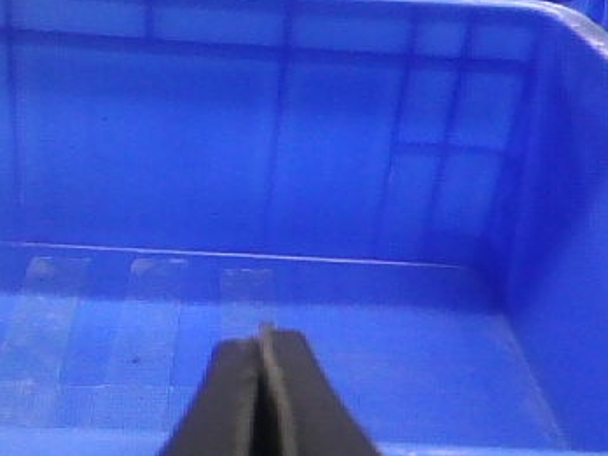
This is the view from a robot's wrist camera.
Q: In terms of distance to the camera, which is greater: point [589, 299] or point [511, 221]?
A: point [511, 221]
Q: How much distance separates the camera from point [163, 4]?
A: 414 mm
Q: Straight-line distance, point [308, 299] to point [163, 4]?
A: 174 mm
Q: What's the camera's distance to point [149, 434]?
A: 159 mm
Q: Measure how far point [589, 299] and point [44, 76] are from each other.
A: 280 mm
